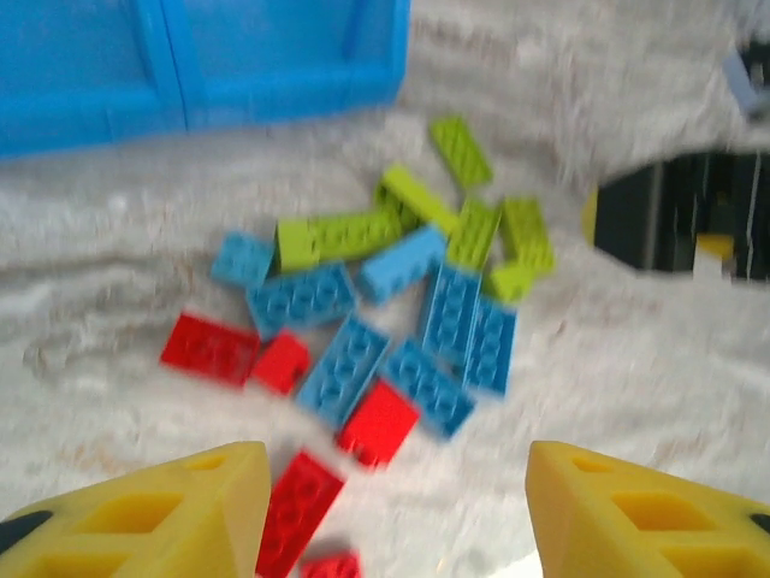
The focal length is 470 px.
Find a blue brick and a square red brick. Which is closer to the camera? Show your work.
Blue brick: at (427, 385), depth ≈ 29.9 cm
Square red brick: at (380, 422), depth ≈ 27.1 cm
Depths: 27.1 < 29.9
Answer: square red brick
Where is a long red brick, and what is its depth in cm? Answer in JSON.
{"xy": [300, 512], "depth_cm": 25.1}
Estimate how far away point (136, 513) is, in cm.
7.1
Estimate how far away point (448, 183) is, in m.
0.386
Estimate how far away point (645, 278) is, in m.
0.412
